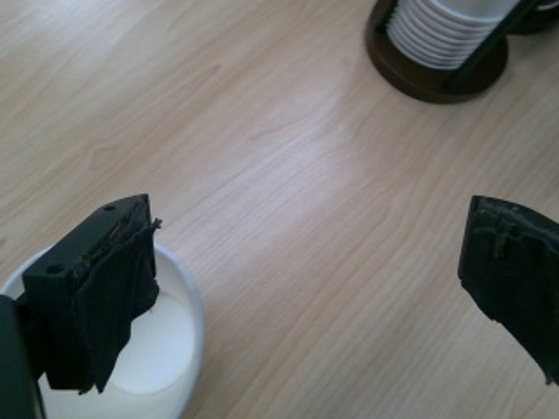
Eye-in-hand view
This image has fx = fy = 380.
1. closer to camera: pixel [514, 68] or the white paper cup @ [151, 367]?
The white paper cup @ [151, 367].
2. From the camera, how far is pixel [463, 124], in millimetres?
275 millimetres.
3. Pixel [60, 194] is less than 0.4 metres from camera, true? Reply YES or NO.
YES.
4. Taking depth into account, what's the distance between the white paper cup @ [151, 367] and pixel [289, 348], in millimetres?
75 millimetres.
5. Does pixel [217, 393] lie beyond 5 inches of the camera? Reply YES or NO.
YES.
